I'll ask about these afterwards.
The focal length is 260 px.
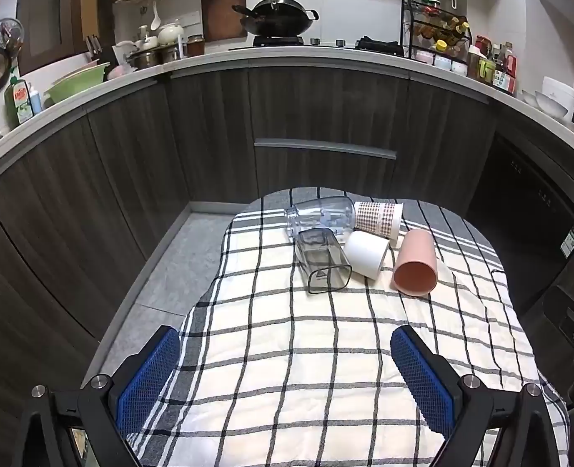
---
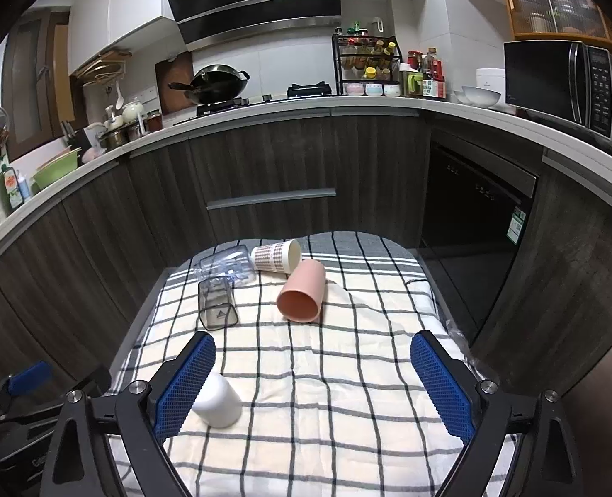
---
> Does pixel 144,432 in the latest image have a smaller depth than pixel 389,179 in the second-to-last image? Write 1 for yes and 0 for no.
1
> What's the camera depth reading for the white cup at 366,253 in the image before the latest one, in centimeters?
37.4 centimetres.
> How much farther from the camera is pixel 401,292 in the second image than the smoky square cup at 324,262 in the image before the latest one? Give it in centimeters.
9.7 centimetres.
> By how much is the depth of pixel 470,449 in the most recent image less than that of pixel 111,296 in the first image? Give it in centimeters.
71.2 centimetres.
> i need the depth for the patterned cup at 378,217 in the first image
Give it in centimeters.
44.8 centimetres.
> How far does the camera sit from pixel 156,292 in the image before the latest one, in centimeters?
96.3 centimetres.
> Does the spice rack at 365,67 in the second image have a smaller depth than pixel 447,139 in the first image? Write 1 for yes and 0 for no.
0
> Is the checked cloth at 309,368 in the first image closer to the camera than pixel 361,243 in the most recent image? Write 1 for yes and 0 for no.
1
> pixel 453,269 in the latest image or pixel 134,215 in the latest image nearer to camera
Pixel 453,269 in the latest image.
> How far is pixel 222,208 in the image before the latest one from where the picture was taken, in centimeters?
129.8 centimetres.
